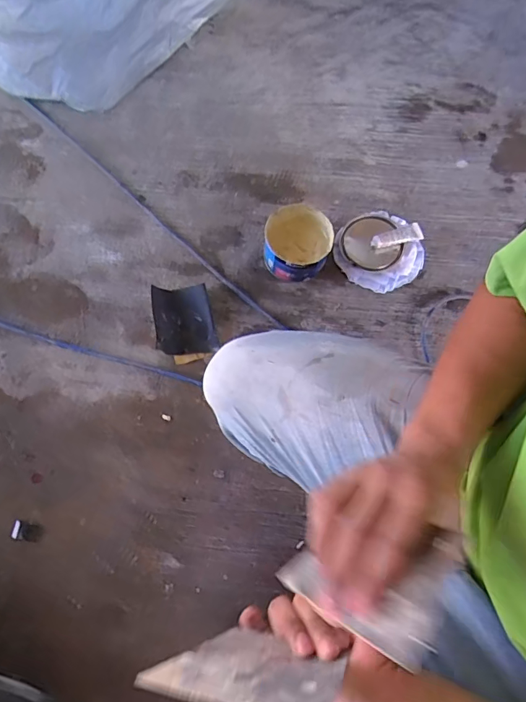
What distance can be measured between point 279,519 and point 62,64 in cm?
113.9

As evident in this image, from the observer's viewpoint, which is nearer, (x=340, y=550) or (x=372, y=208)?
(x=340, y=550)

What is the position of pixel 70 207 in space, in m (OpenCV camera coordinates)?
(-0.430, -0.323, 0.983)

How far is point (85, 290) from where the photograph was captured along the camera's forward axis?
904 mm

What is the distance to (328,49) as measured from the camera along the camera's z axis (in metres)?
1.217

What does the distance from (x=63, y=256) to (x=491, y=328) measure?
84.8cm

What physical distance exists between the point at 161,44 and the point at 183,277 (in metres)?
0.698

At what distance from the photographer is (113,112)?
109.0 centimetres

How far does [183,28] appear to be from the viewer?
46.20 inches

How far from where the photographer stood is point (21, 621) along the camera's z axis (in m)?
0.721

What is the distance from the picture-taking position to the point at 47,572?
0.743m

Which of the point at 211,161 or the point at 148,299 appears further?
the point at 211,161

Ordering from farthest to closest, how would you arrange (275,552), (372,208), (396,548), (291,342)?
(372,208)
(275,552)
(291,342)
(396,548)

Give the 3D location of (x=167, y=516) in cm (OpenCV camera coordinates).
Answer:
(-16.7, 28.8, 76.9)

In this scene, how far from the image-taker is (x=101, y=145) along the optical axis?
104.5 centimetres

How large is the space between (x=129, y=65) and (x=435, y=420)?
119.1cm

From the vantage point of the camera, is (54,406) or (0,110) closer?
(54,406)

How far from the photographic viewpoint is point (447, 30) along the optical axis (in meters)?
1.339

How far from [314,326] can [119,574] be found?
0.569 meters

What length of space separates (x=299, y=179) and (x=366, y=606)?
94.0 centimetres

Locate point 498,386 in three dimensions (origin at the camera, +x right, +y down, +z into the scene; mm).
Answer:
(205, 31, 382)

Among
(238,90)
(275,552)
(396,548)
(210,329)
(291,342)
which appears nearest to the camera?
(396,548)

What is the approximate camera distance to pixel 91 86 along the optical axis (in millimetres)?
1072
